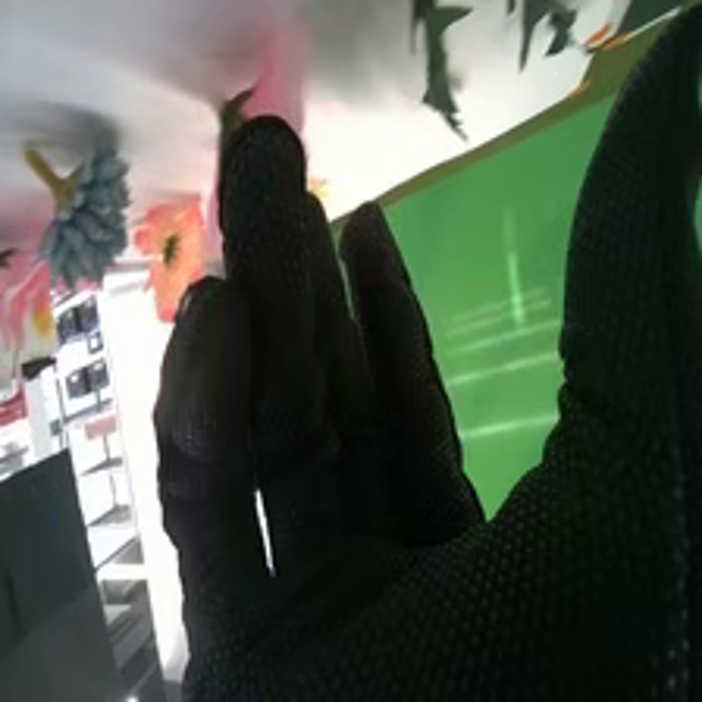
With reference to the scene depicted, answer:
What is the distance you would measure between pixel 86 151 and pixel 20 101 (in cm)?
2.9

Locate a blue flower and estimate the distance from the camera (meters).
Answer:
[86,220], 0.115 meters

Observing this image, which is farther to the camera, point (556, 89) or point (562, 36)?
point (556, 89)

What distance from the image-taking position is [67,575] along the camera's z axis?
2.135ft

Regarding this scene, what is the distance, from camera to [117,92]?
0.339 feet

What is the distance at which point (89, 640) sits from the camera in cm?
66.7

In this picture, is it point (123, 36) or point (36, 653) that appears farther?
point (36, 653)

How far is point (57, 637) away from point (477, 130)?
81.4 centimetres

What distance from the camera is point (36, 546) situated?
24.39 inches

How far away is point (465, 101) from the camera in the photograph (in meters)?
0.21

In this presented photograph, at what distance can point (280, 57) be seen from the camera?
4.52 inches

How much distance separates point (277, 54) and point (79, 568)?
80.1 centimetres

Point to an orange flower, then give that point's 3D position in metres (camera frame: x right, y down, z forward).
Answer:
[173,252], at (-0.099, -0.030, 0.193)

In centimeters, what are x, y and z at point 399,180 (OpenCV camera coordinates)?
(4.2, -8.8, 33.0)

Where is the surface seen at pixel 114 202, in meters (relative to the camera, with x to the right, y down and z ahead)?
(-0.082, -0.028, 0.121)

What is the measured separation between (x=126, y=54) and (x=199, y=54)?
1.8 centimetres

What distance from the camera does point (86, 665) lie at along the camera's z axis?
65.6 cm

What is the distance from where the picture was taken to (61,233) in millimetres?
112

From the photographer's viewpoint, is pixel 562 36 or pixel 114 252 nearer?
pixel 114 252
